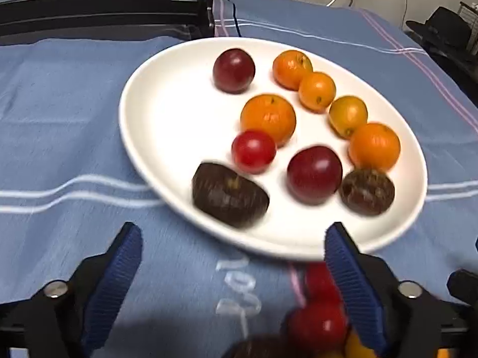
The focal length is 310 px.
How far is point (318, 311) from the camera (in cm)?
14.0
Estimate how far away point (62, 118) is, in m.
0.237
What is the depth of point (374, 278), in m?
0.079
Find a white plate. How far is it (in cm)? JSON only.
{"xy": [156, 99], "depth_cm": 25.1}
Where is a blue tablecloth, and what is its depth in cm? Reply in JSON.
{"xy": [10, 144], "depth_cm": 20.2}
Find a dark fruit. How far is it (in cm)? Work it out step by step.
Location: (229, 200)
Edges: (193, 176), (261, 217)
Apparent size = √((261 - 193)² + (217 - 176)²) = 79 px
Physical size ≈ 4.5 cm
Distance from the camera = focal length · physical size / apparent size = 310 · 4.5 / 79 = 17.7 cm
